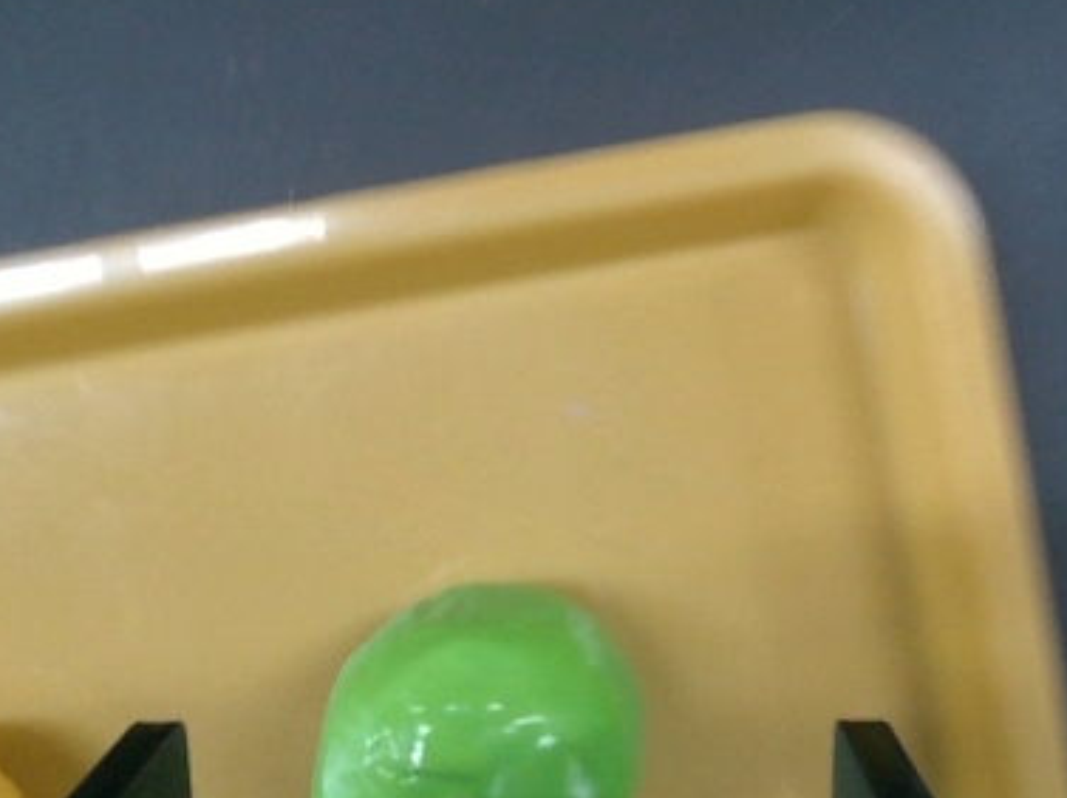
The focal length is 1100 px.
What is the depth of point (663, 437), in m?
0.289
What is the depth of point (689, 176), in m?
0.267
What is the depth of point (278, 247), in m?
0.265
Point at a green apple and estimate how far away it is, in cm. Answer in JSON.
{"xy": [479, 762], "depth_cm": 22.0}
